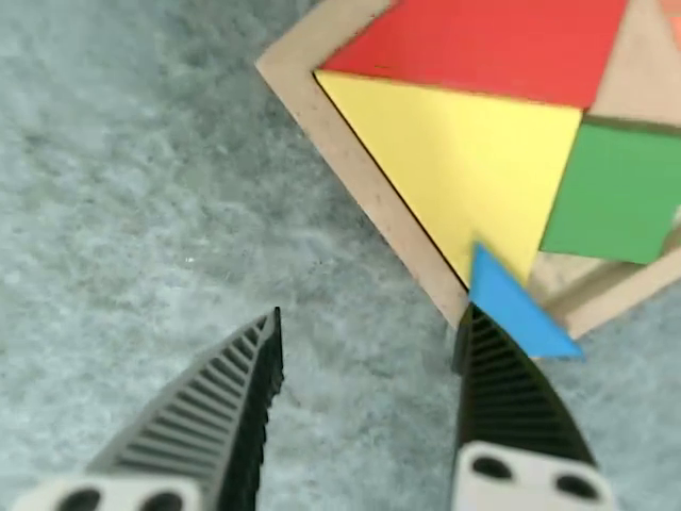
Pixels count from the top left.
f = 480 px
Could you check if the spot at [218, 45] is closer to the camera than 23cm? Reply YES or NO. YES.
I'm wondering how far the spot at [268, 307] is from the spot at [271, 183]. I need it in cm. 4.1
Is the spot at [641, 79] nearer to the camera than the spot at [268, 307], or the other way round? spot at [641, 79]
Using depth, how far is the spot at [133, 448] from the spot at [508, 31]? I need it in cm. 11.9
For the spot at [508, 31] and the spot at [133, 448], how much farther from the camera is the first? I need it in cm. 3.6
What's the 3D distance the spot at [218, 45] to the spot at [182, 131]? I need it in cm. 2.4
Determine whether the spot at [182, 131] is located at a distance greater than 30cm from the camera. Reply YES or NO. NO.
Could you check if the spot at [271, 183] is closer to the camera than 30cm? Reply YES or NO. YES.
